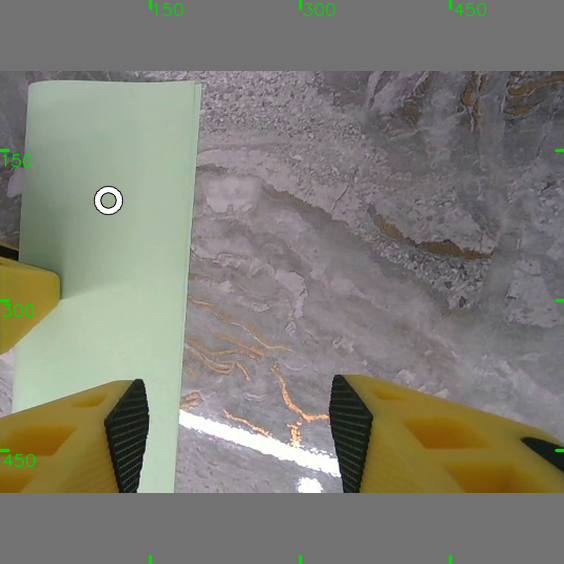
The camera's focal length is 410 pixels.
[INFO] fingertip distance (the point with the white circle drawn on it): 13.2 cm
